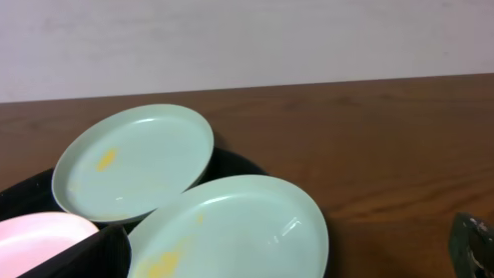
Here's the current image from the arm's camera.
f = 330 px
Estimate the distance from the fingertips to the pinkish plate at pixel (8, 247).
34.0 cm
